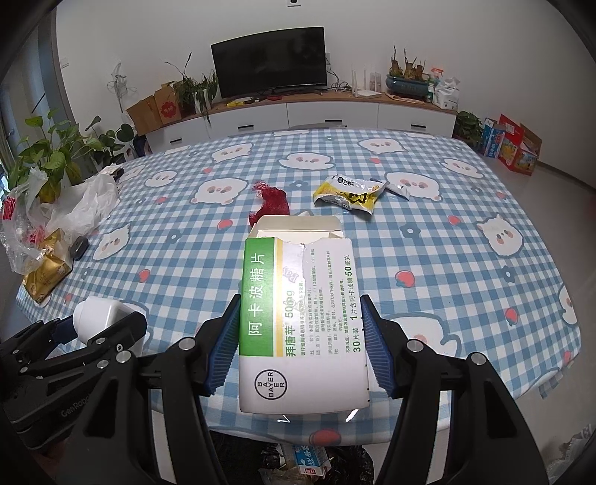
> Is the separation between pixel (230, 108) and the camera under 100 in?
Yes.
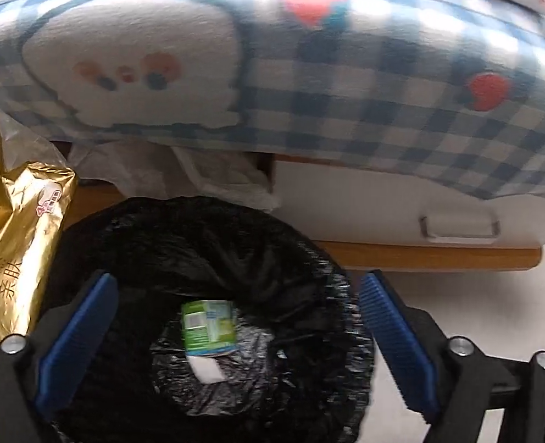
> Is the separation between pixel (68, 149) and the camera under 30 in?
Yes.
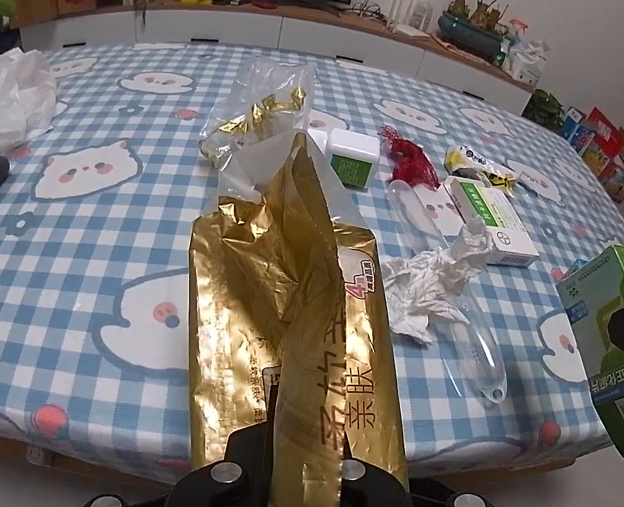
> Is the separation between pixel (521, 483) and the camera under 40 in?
Yes.
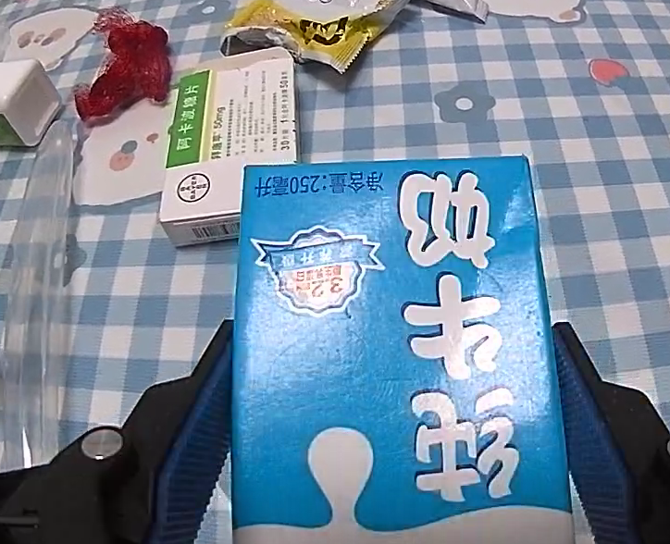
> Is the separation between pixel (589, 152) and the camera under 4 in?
No.
